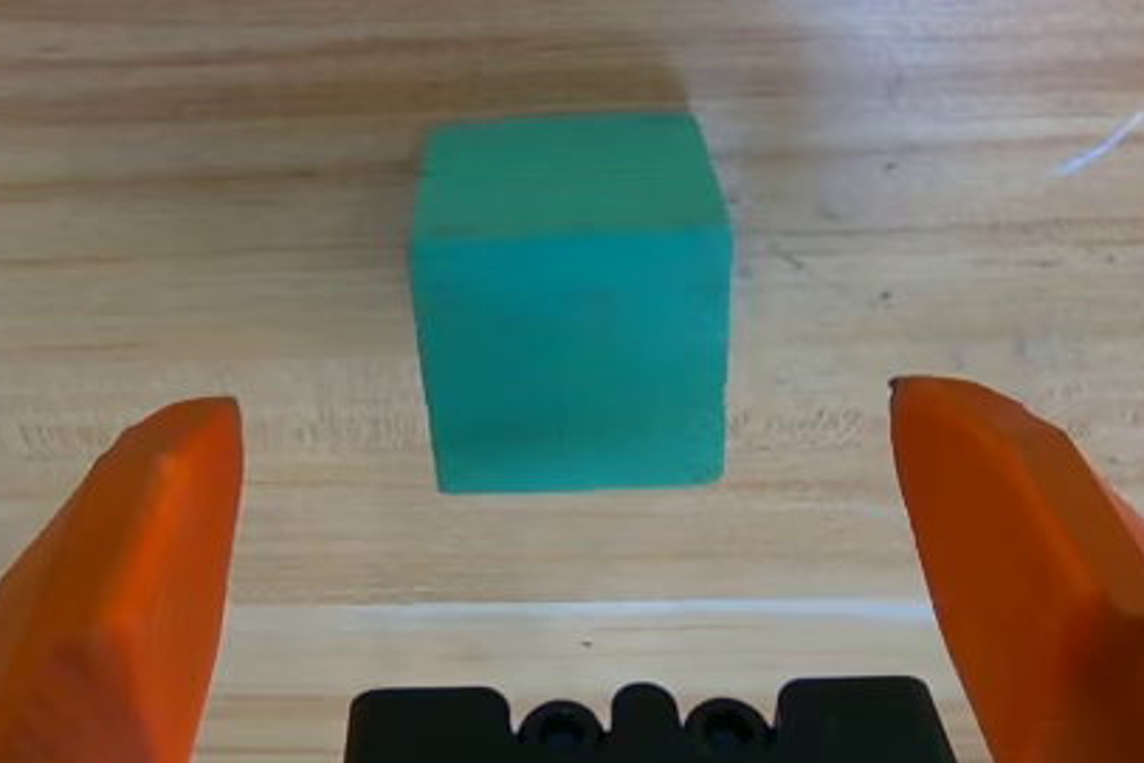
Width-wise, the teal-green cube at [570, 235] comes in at 1.5 inches.
